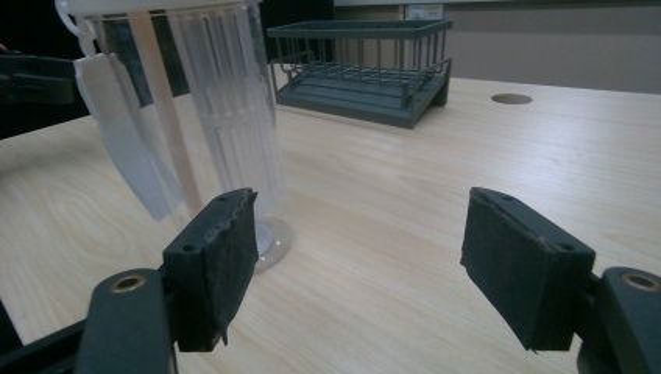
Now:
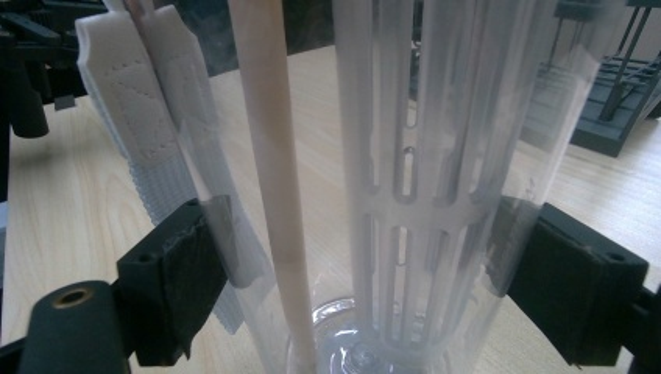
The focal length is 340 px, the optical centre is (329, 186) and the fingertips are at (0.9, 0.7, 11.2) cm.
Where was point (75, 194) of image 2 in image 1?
[19, 198]
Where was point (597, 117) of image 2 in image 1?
[400, 107]
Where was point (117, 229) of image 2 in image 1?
[67, 215]
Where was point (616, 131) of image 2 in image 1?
[409, 113]
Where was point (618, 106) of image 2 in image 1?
[410, 99]
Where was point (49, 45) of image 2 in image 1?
[2, 85]
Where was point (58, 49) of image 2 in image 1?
[7, 87]
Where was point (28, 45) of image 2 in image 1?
out of view
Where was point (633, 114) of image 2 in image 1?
[417, 102]
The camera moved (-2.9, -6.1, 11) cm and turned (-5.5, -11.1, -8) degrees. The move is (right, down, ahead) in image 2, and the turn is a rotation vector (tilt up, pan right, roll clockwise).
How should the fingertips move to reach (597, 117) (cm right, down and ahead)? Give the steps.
In image 1: (400, 107)
Lens distortion: small
With the camera's turn undone = (400, 107) rotated by (5.5, 11.1, 8) degrees = (490, 82)
Shift in x = 490 − 597 = -107 px
Pixels from centre = 490 − 329 = 161 px
Depth = (focal length × move right − pixels from centre × move ahead) / shift = (340 × (-2.9) − 161 × 11) / (-107) = (-986 − 1771) / (-107) = -2757 / (-107) = 25.8 cm
Right of the camera ≈ 20.6 cm
Down from the camera ≈ -5.3 cm
From the fingertips = (right, down, depth) − fingertips = (20.6, -5.3, 25.8) − (0.9, 0.7, 11.2) = (19.7, -6.0, 14.6) cm
Between the fingers? no
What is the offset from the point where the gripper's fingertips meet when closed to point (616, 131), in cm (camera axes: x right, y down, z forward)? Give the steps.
In image 1: (409, 113)
Lens distortion: small
With the camera's turn undone = (409, 113) rotated by (5.5, 11.1, 8) degrees = (499, 89)
Shift in x = 499 − 616 = -117 px
Pixels from centre = 499 − 329 = 170 px
Depth = (focal length × move right − pixels from centre × move ahead) / shift = (340 × (-2.9) − 170 × 11) / (-117) = (-986 − 1870) / (-117) = -2856 / (-117) = 24.4 cm
Right of the camera ≈ 20.8 cm
Down from the camera ≈ -4.0 cm
From the fingertips = (right, down, depth) − fingertips = (20.8, -4.0, 24.4) − (0.9, 0.7, 11.2) = (19.9, -4.7, 13.2) cm
Between the fingers? no
